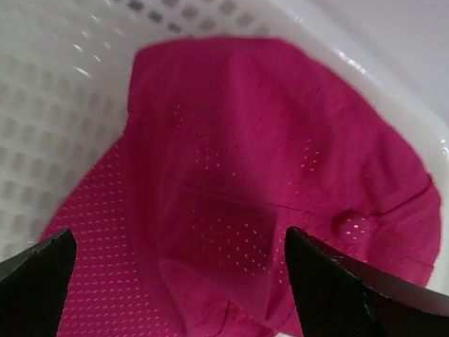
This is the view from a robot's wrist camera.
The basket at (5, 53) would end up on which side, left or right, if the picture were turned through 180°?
right
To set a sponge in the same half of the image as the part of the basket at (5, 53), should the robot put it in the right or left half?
left
